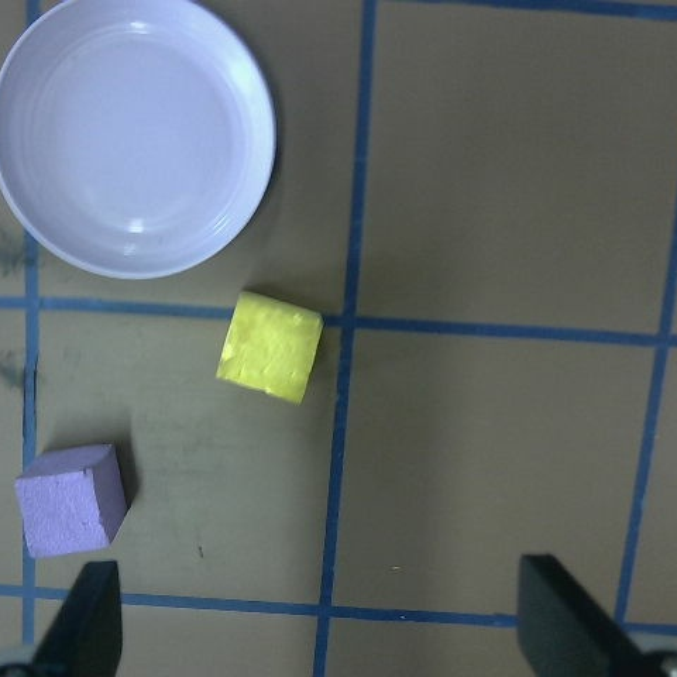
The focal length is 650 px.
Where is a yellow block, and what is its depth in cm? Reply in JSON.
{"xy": [270, 346], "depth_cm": 43.7}
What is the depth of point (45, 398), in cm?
50.3
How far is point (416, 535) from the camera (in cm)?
51.6
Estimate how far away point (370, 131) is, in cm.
47.4
